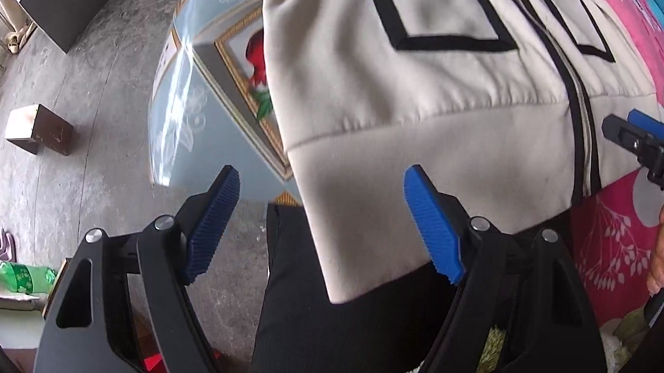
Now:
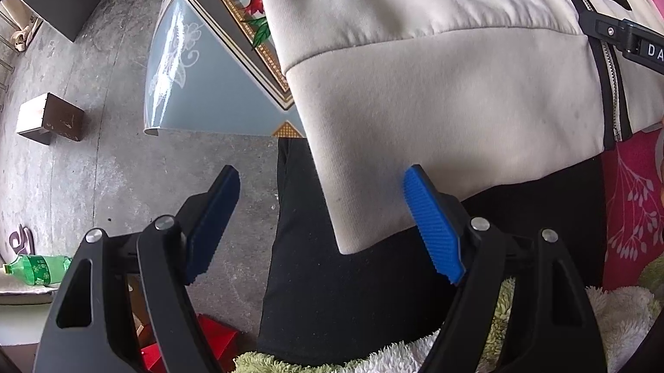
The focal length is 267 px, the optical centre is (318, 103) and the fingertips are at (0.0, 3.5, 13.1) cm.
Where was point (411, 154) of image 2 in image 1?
[391, 224]
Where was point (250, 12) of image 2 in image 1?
[254, 84]
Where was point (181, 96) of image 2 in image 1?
[189, 159]
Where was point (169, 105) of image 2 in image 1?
[176, 165]
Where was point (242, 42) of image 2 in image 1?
[246, 114]
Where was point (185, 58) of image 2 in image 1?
[192, 122]
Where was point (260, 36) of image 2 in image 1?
[263, 110]
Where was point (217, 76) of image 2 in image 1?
[222, 143]
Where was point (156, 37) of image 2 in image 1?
[160, 86]
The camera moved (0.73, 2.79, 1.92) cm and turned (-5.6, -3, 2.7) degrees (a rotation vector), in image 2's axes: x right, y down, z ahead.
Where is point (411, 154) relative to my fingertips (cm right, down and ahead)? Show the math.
In image 1: (391, 224)
Lens distortion: too large to triangulate
Depth by eye ≈ 11.6 cm
Right of the camera ≈ 4.3 cm
Down from the camera ≈ 2.3 cm
From the fingertips = (right, down, depth) − fingertips = (4.3, 2.3, 11.6) − (0.0, 3.5, 13.1) = (4.3, -1.2, -1.5) cm
Between the fingers? maybe
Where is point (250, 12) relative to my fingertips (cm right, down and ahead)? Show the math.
In image 1: (254, 84)
Lens distortion: too large to triangulate
Depth by eye ≈ 15.2 cm
Right of the camera ≈ -4.2 cm
Down from the camera ≈ -5.5 cm
From the fingertips = (right, down, depth) − fingertips = (-4.2, -5.5, 15.2) − (0.0, 3.5, 13.1) = (-4.2, -9.0, 2.1) cm
Between the fingers? no
